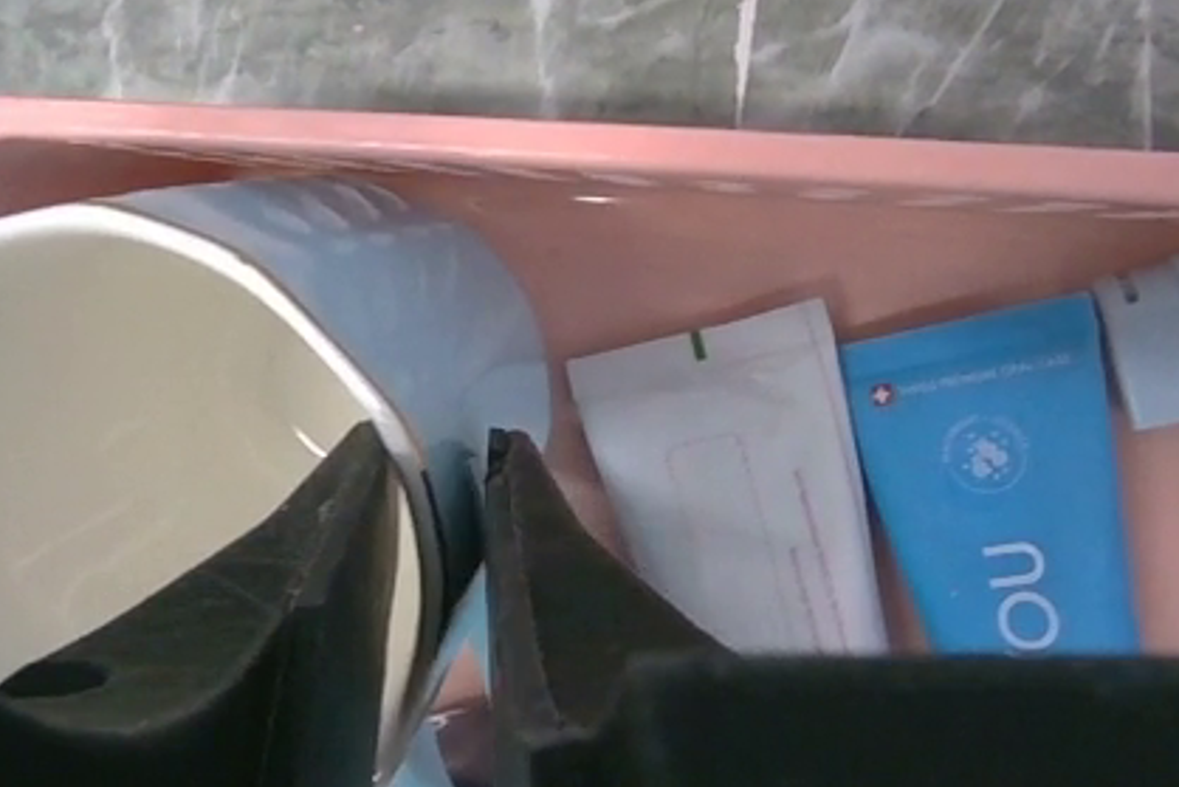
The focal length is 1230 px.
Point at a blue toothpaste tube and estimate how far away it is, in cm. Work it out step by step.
Pixel: (982, 390)
Edges: (875, 505), (1115, 471)
Size in the image = √((1115 − 875)² + (505 − 471)²) = 242 px
Physical size ≈ 4.0 cm
Distance = focal length × physical size ÷ size in the image = 1230 × 4.0 ÷ 242 = 20.3 cm
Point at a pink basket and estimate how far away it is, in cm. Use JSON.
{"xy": [658, 227], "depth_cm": 23.3}
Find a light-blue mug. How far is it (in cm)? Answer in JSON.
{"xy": [108, 362], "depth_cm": 17.1}
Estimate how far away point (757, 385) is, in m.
0.225
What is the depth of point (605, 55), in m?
0.235
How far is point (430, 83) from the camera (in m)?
0.243
